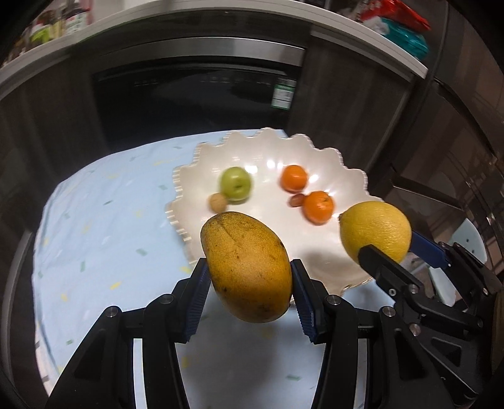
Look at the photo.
(1) From what you can see on screen, is the yellow-brown mango up or down from the green apple?
Solution: Down
(2) Relative to the green apple, which way is the light blue patterned cloth at x=104, y=226 in the photo: right or left?
Solution: Left
(3) Given the location of the orange at x=318, y=207, what camera-frame translation (left/right, up/down, forward/back) would bring the light blue patterned cloth at x=104, y=226 to it? [inches]
Solution: Right: 12.3 inches; up: 1.1 inches; forward: 1.0 inches
(4) Is the yellow-brown mango too wide to grasp if the fingers open to 1 inch? Return a boolean.
Solution: True
(5) I need the yellow-brown mango at the light blue patterned cloth at x=104, y=226. Do I move it left or right in the picture?
Solution: Left
(6) Right or left: which way would the white scalloped bowl at x=350, y=176 need to move to be horizontally centred in the frame?
Solution: Left
(7) In camera depth, does carrying the yellow-brown mango to the white scalloped bowl at x=350, y=176 take it farther from the lens or closer to the lens?
Solution: Farther
